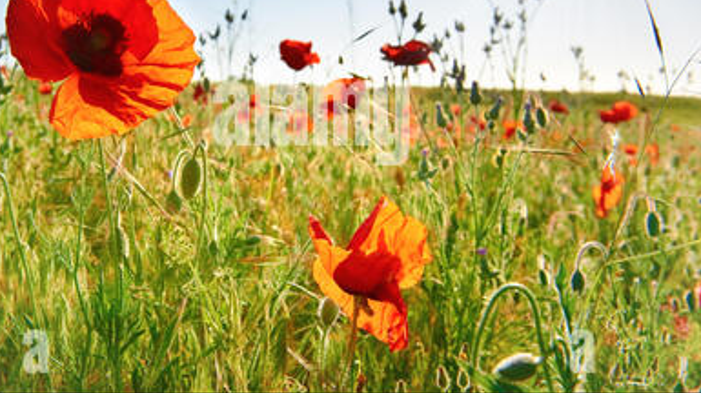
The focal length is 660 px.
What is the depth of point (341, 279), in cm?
21.7
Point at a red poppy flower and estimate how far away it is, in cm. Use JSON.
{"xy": [101, 44], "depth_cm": 24.4}
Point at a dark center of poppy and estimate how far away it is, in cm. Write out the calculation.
Location: (97, 44)
Endpoints: (70, 26), (122, 68)
Apparent size = √((122 − 70)² + (68 − 26)²) = 67 px
Actual size ≈ 2.5 cm
Depth = focal length × actual size / apparent size = 660 × 2.5 / 67 = 24.6 cm
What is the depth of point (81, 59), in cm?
23.8
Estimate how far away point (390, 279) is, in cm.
21.6
